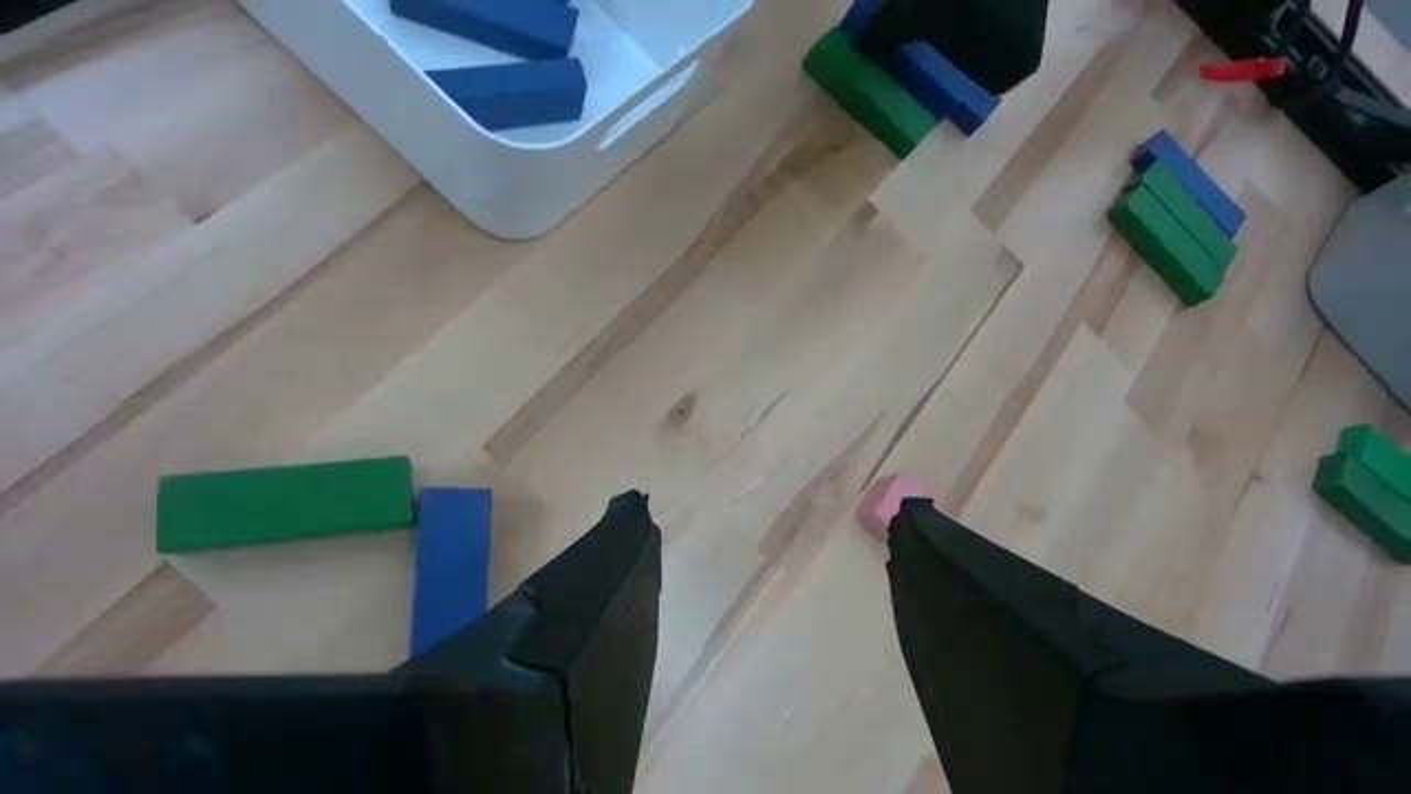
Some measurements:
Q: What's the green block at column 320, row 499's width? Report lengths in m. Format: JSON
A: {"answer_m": 0.02}
